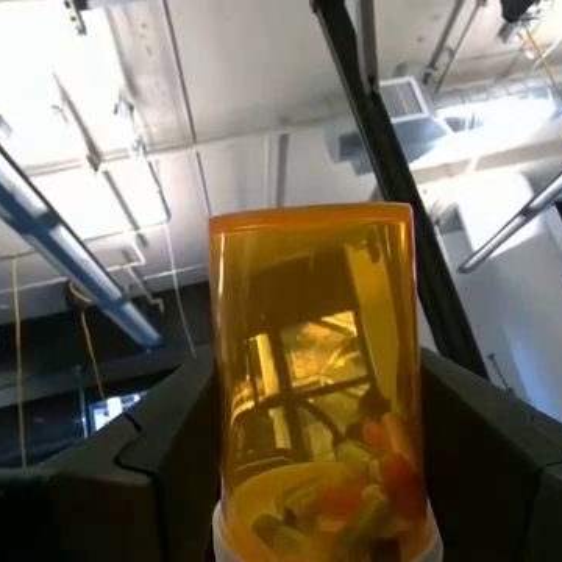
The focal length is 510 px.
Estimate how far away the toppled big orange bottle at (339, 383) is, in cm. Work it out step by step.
Real span ≈ 3.5 cm
Endpoints: (221, 386), (419, 381)
Apparent span = √((419 - 221)² + (386 - 381)²) = 198 px
Depth = focal length · real span / apparent span = 510 · 3.5 / 198 = 9.0 cm
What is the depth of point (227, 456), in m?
0.090
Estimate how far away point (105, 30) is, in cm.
224.9
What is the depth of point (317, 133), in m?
3.315
